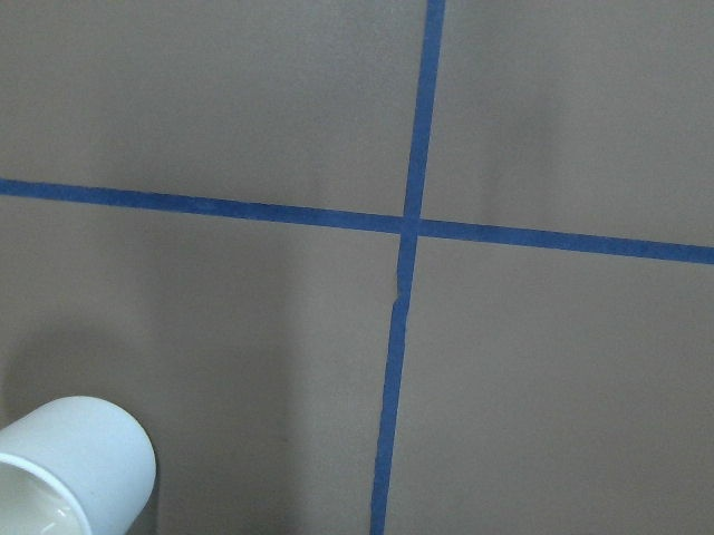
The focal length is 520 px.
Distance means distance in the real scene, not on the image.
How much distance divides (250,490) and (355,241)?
171 millimetres

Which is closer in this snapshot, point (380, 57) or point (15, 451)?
point (15, 451)

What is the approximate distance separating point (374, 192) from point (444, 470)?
7.01 inches

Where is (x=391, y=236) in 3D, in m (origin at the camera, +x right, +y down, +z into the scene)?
(0.019, -0.017, 0.305)

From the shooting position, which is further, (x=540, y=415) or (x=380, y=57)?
(x=540, y=415)

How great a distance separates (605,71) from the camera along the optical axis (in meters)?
0.292

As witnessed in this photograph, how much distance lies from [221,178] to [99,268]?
92mm

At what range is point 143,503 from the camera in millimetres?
298

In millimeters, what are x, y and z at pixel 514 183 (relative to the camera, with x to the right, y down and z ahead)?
(91, -48, 300)

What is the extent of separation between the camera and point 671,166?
11.71 inches

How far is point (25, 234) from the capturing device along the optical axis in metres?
0.307

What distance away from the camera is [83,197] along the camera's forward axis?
0.998 ft

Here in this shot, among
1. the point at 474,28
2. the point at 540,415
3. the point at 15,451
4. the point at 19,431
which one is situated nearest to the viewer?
the point at 15,451

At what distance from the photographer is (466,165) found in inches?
11.77

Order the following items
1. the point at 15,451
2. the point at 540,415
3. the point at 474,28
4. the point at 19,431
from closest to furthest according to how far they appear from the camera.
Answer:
the point at 15,451
the point at 19,431
the point at 474,28
the point at 540,415

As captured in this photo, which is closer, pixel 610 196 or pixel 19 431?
pixel 19 431

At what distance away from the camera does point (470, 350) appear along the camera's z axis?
0.312 meters

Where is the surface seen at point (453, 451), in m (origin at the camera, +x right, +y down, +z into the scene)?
(0.059, 0.116, 0.320)

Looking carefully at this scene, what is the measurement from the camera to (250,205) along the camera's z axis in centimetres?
30.3

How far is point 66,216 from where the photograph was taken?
30.6 cm

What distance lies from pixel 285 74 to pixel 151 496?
0.274 m

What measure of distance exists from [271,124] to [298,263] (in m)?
0.082

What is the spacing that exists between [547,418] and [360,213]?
0.170 m
